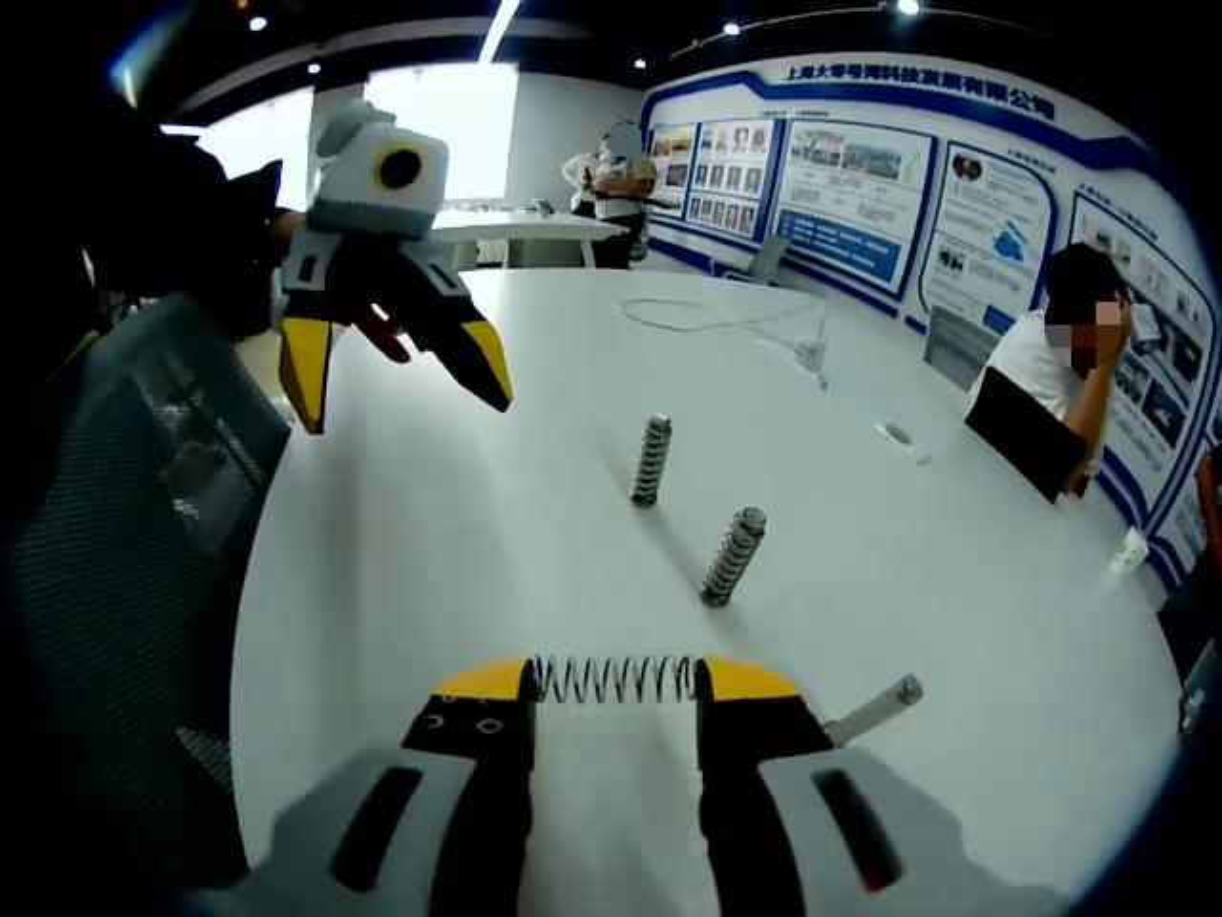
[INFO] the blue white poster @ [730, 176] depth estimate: 258.2 cm
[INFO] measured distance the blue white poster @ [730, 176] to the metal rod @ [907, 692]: 364.6 cm
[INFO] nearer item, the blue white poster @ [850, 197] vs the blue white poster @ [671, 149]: the blue white poster @ [850, 197]
